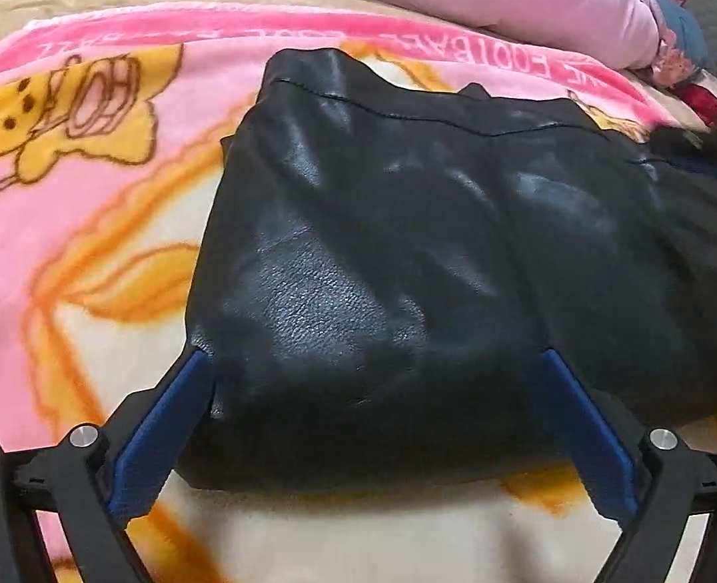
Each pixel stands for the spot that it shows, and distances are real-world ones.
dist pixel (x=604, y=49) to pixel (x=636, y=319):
78.4 cm
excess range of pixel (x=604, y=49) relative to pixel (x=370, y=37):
21.4 cm
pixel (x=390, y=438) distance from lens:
12.2 cm
